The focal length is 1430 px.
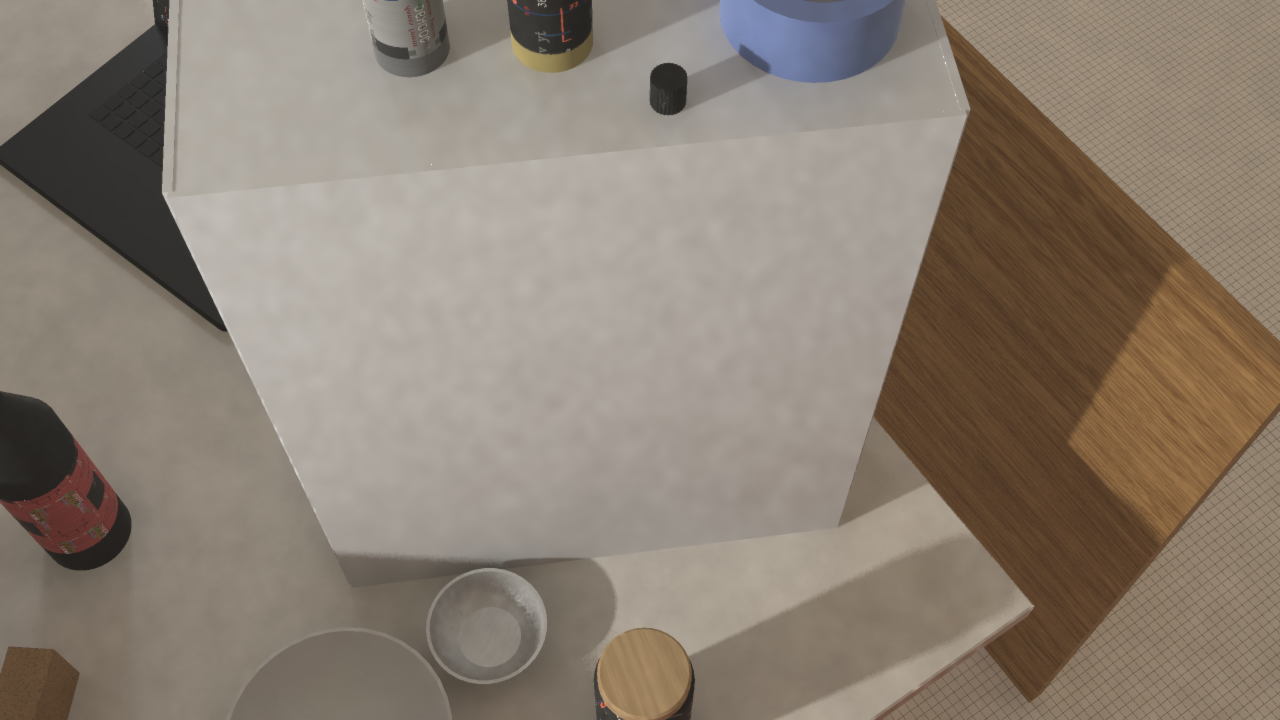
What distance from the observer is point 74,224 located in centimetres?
145.3

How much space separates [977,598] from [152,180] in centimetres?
91.5

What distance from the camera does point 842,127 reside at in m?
0.785

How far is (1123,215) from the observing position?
117.7 cm

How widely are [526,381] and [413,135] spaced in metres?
0.248

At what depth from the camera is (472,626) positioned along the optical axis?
1239 mm

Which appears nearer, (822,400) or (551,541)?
(822,400)

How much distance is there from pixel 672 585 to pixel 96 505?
498 mm

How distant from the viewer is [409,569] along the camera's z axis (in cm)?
124.2

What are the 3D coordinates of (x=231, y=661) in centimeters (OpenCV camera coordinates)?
(-35.1, 25.9, 122.7)

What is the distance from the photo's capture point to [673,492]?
46.29 inches

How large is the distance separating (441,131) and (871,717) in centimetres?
67.4

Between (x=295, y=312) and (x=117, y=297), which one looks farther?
(x=117, y=297)

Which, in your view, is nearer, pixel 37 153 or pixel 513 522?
pixel 513 522

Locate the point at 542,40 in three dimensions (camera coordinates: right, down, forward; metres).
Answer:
(-0.053, -0.175, 0.781)

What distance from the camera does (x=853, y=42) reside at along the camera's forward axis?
2.548 feet

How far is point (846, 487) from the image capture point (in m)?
1.215

